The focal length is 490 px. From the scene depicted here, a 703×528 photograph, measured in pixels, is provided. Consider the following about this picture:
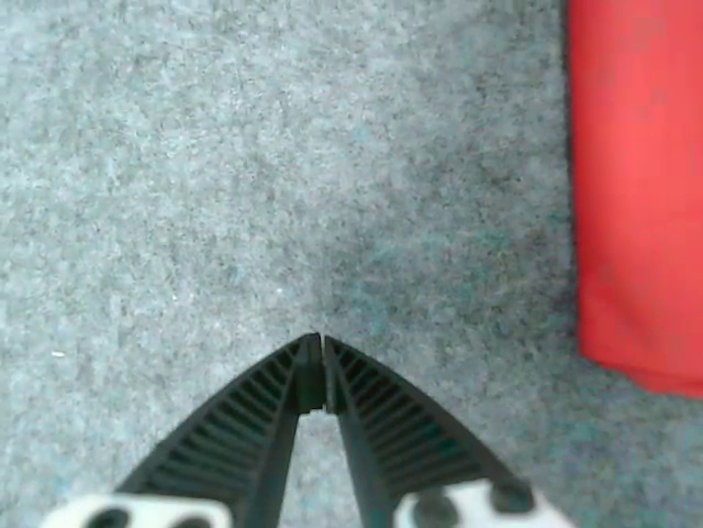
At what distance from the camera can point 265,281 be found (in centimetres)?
15.2

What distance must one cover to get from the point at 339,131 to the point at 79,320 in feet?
0.329

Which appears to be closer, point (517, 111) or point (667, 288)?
point (667, 288)

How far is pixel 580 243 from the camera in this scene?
0.471 ft

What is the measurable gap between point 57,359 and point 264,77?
0.357ft

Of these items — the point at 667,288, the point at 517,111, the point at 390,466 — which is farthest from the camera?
the point at 517,111

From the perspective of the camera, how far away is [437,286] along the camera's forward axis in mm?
148

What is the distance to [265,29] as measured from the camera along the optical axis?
0.155 m

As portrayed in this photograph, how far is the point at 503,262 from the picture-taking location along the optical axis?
0.147 m

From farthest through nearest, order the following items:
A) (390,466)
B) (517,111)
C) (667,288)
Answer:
(517,111) → (667,288) → (390,466)

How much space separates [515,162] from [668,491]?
0.104 metres

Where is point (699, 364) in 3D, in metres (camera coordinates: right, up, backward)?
(0.085, -0.024, -0.121)

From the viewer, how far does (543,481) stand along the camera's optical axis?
0.473 feet

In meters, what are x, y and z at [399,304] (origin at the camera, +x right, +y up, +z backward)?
(0.015, -0.012, -0.149)

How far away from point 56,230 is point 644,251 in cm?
17.1

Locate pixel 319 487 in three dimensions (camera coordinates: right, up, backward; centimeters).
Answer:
(-0.9, -6.6, -14.9)

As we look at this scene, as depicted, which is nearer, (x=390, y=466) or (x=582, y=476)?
(x=390, y=466)

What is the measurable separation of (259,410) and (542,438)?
0.293ft

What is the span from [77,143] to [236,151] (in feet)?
0.169

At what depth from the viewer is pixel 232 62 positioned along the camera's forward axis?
0.509 ft

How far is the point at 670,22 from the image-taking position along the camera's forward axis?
0.438ft

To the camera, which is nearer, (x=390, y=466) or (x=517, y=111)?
(x=390, y=466)

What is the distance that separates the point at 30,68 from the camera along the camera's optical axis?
0.160 m
